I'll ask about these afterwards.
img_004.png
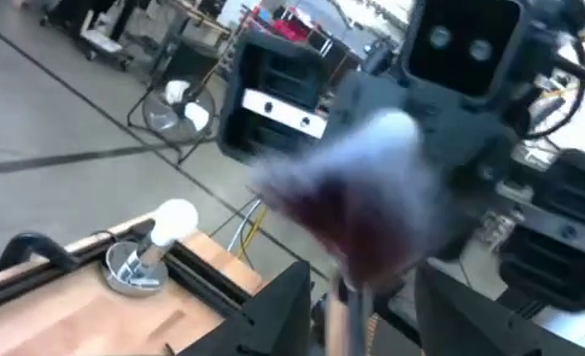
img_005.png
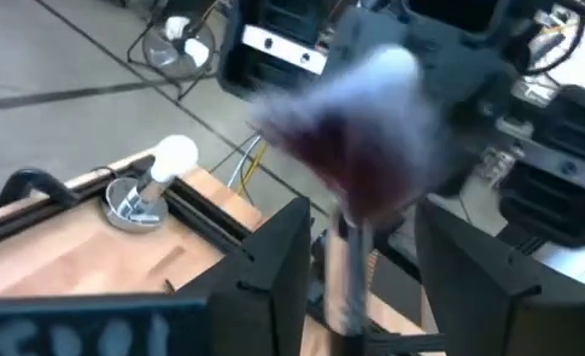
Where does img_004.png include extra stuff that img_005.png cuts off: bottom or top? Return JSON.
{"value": "top"}

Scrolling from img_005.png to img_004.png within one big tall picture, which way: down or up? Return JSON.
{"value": "up"}

